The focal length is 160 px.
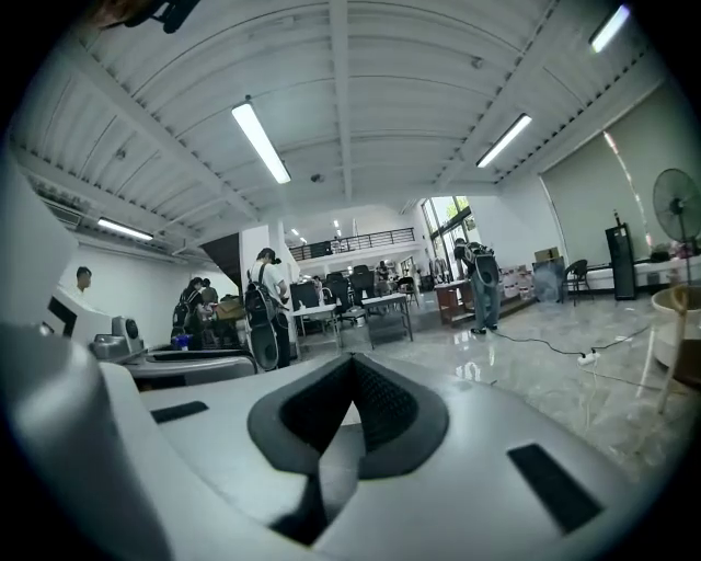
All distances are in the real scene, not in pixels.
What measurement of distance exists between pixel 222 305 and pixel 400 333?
12.640 feet

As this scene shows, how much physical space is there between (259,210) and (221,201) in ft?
2.829

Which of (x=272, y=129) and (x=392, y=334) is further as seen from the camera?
(x=392, y=334)

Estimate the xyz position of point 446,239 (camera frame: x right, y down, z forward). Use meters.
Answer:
(3.299, -1.288, 5.238)

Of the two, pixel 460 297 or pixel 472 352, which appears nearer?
pixel 472 352

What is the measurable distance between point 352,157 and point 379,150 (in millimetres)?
448

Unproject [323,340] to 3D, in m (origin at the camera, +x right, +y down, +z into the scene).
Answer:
(-0.540, 1.245, 3.092)

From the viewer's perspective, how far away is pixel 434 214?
5343mm

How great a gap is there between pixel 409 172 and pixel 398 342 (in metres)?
3.243

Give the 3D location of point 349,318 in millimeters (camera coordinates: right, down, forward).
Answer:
(-31, 913, 3546)

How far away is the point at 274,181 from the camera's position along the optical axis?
2.538m

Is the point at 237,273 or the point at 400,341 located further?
the point at 237,273

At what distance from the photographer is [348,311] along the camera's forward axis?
366.9cm

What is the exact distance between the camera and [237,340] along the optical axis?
317.7 cm

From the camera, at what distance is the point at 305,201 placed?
11.049 feet

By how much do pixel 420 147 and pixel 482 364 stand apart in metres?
3.195

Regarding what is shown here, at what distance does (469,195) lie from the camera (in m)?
3.418

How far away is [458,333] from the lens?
245.3 centimetres

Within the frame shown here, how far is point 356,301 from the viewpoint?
11.711 ft

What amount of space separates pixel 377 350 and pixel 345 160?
3.046m

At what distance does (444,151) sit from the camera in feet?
7.470

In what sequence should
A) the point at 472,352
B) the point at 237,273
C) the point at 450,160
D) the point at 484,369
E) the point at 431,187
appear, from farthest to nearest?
the point at 237,273 > the point at 431,187 > the point at 450,160 > the point at 472,352 > the point at 484,369

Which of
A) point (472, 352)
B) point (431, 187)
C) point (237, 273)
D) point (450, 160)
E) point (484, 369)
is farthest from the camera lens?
point (237, 273)
